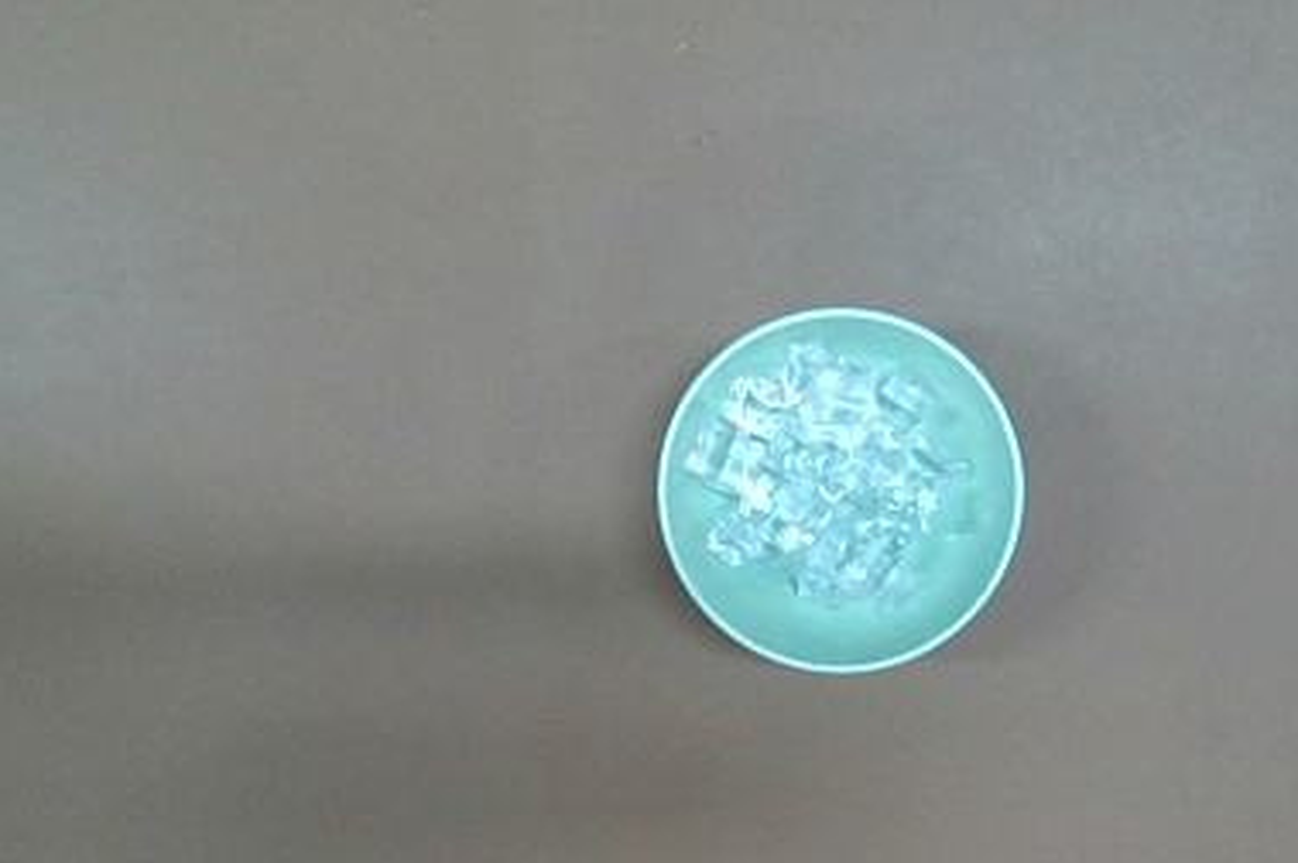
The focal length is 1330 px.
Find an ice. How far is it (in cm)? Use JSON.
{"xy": [827, 470], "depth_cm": 51.1}
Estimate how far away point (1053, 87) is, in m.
0.511
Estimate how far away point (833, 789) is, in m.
0.565
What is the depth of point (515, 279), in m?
0.531
